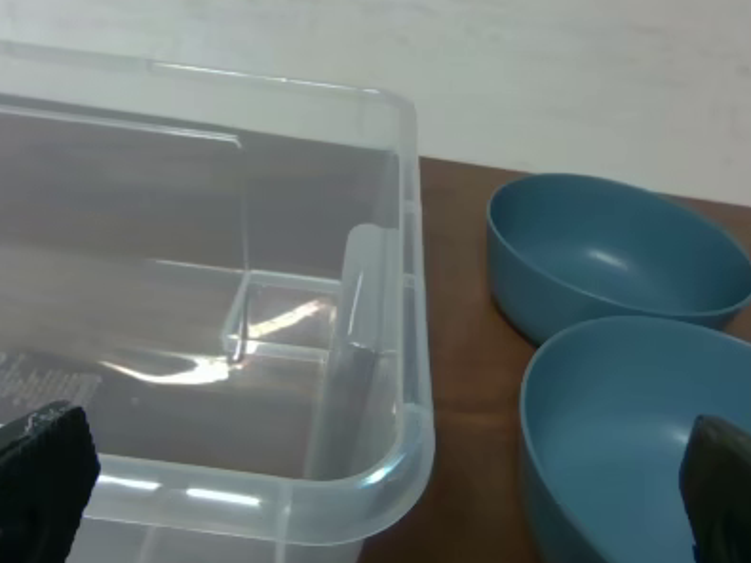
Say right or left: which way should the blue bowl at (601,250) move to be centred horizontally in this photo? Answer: left
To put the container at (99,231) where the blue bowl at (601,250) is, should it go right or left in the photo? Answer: right
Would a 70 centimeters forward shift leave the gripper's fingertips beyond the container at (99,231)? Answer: yes
